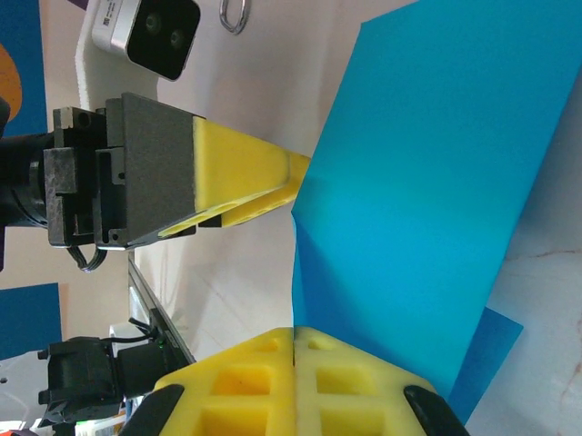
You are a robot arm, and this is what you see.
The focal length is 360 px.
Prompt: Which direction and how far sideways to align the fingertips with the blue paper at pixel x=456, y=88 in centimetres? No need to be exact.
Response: 5 centimeters to the right

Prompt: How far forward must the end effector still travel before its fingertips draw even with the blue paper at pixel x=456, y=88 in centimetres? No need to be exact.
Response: Approximately 6 centimeters

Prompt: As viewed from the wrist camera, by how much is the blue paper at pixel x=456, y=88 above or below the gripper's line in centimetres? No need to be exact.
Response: 6 centimeters up

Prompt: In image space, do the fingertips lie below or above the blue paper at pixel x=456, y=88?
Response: Below

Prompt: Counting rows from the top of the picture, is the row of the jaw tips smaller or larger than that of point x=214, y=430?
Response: Smaller

